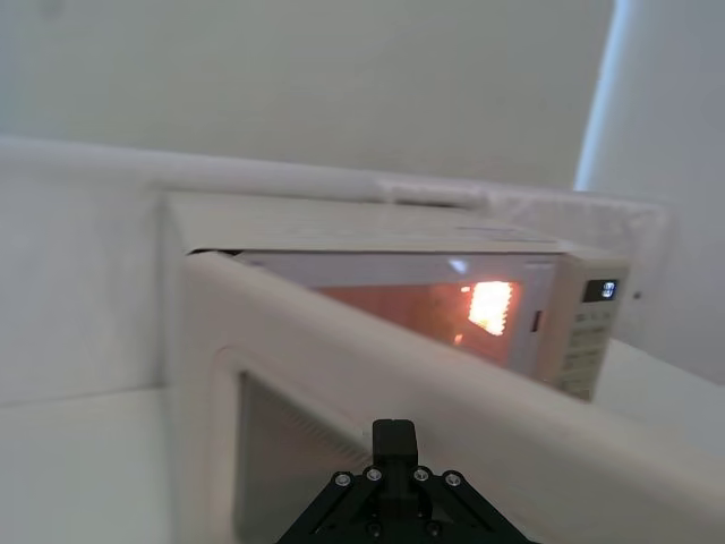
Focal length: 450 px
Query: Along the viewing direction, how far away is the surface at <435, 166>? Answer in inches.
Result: Looks like 32.6 inches.
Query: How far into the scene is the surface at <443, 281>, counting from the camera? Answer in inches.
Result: The surface at <443, 281> sits about 14.2 inches away.
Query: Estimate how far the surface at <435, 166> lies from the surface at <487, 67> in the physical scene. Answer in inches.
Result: About 8.0 inches.
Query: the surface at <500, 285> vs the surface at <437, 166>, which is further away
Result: Looks like the surface at <437, 166>.
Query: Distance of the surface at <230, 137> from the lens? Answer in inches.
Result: Estimated at 24.5 inches.
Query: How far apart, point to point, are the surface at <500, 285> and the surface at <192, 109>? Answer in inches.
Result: It comes to 17.8 inches.
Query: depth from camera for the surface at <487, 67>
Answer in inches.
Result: I'd say 32.2 inches.
